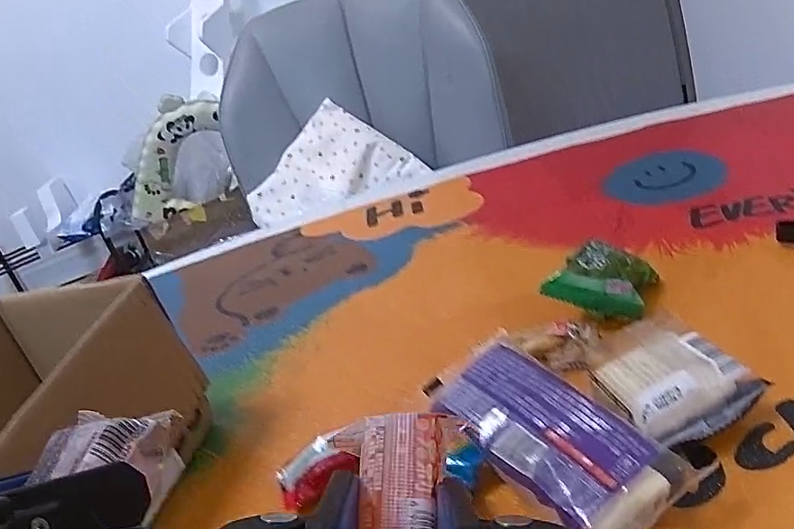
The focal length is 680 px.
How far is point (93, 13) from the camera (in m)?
1.770
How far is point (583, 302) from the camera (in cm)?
34.2
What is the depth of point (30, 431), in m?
0.260
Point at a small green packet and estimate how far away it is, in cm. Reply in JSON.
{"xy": [606, 297], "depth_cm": 33.6}
